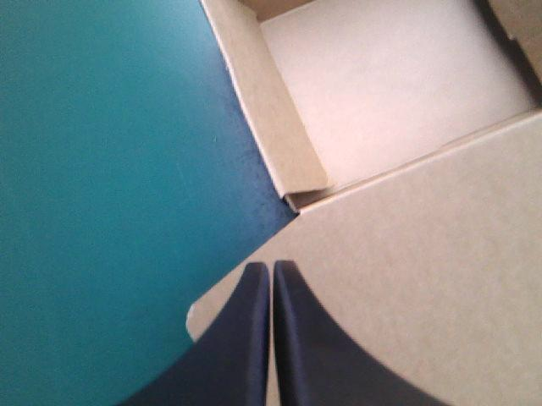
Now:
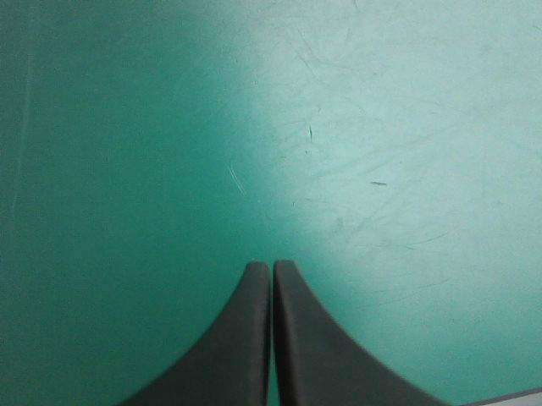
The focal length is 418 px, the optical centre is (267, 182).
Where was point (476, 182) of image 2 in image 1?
out of view
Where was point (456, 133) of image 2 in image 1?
out of view
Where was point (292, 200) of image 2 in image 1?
out of view
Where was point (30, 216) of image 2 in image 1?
out of view
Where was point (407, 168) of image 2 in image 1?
out of view
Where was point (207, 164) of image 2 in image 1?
out of view
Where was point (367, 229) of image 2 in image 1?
out of view
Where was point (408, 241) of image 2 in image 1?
out of view
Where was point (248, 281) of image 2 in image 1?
on the gripper
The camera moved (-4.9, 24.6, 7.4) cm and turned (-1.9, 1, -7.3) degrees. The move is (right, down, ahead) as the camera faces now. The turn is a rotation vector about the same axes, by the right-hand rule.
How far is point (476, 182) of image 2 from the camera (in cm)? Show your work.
In image 1: out of view, so can't triangulate
Depth by eye ≈ 24.9 cm
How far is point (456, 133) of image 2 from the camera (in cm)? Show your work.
In image 1: out of view, so can't triangulate
Depth by eye ≈ 25.4 cm
